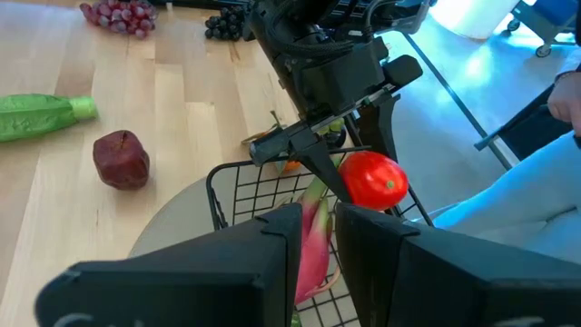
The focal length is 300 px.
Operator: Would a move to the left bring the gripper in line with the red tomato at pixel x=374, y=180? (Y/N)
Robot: N
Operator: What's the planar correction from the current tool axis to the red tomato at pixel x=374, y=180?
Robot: 62 mm right, 46 mm down
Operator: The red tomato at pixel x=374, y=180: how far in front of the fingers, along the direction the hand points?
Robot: 147 mm
